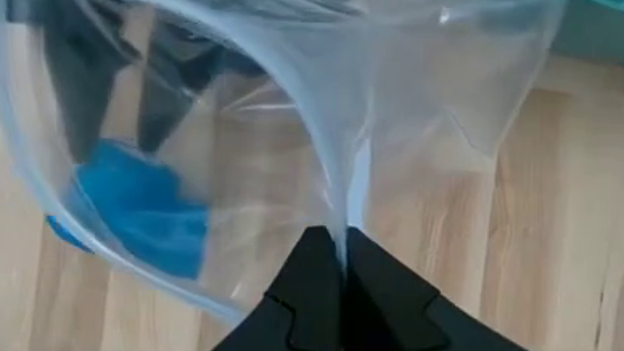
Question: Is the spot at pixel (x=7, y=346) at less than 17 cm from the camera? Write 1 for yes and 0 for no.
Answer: 0

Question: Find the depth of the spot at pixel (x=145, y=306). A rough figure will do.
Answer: 31 cm

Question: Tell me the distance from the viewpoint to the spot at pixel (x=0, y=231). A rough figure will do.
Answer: 31 cm

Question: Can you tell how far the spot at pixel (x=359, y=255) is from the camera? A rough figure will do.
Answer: 9 cm

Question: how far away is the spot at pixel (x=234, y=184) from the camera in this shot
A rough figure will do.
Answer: 31 cm

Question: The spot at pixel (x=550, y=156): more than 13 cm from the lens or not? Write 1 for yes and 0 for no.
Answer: 1

